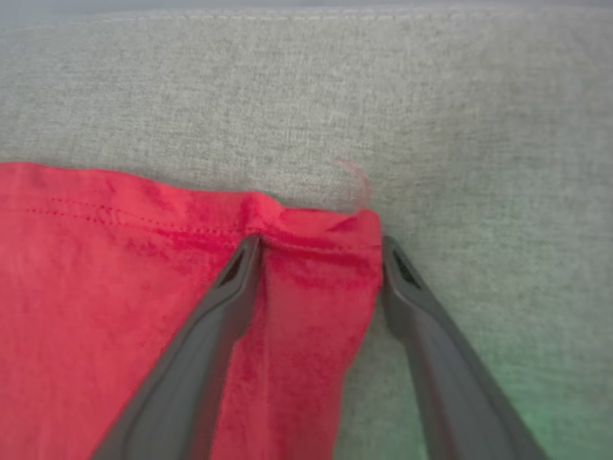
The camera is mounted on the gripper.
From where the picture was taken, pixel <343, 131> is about 12.4 centimetres away.
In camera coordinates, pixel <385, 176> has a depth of 11.7 centimetres.
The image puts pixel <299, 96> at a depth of 12.7 centimetres.
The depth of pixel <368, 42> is 12.0 centimetres.
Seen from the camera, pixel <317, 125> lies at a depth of 12.5 centimetres.
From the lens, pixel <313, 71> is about 12.6 centimetres away.
